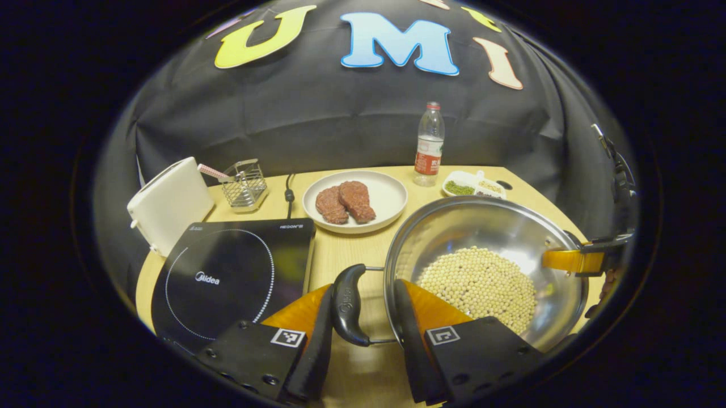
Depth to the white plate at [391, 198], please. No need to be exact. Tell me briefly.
From the lens, the white plate at [391, 198] is about 39 centimeters away.
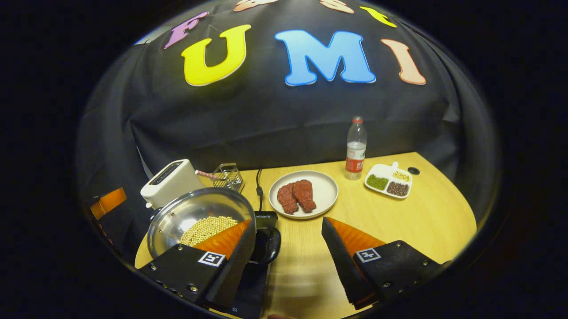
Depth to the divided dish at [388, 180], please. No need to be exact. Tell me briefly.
From the lens, the divided dish at [388, 180] is about 38 centimeters away.
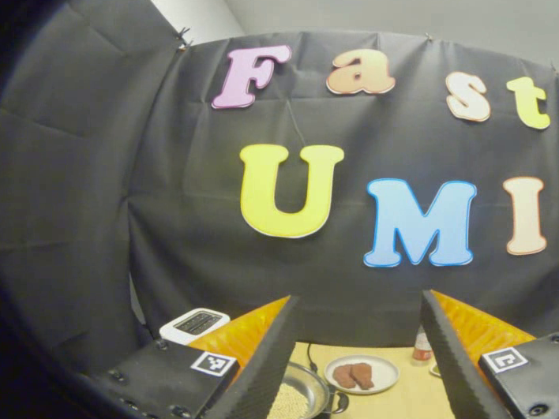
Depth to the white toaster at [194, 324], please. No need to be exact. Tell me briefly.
From the lens, the white toaster at [194, 324] is about 65 centimeters away.
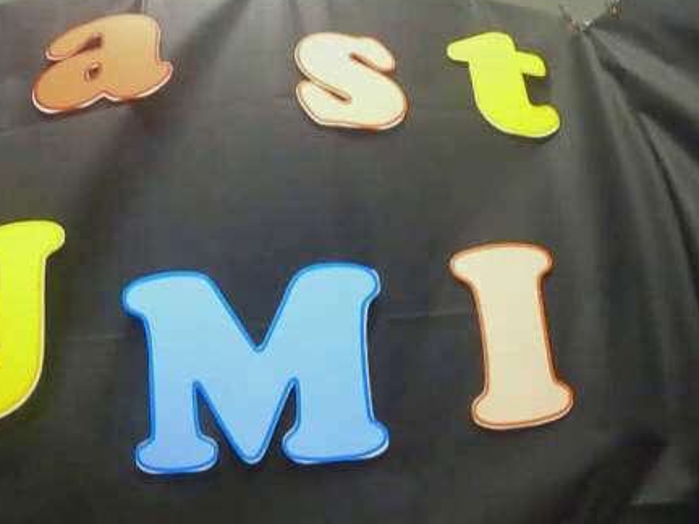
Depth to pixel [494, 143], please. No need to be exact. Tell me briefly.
From the lens, pixel [494, 143] is about 87 centimeters away.
